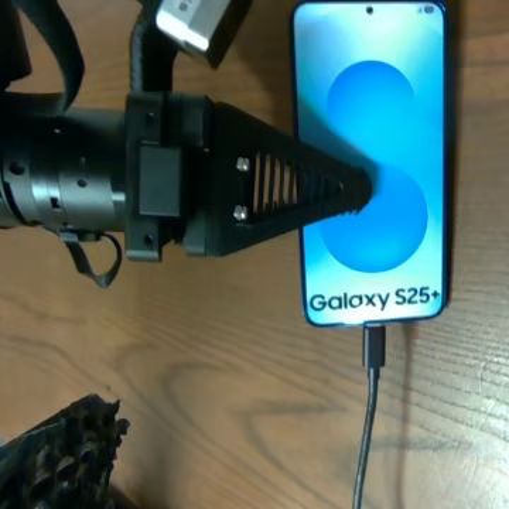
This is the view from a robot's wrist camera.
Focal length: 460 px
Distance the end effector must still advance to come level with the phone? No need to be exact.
17 cm

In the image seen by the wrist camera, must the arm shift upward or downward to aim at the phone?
up

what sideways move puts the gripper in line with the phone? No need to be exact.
right 2 cm

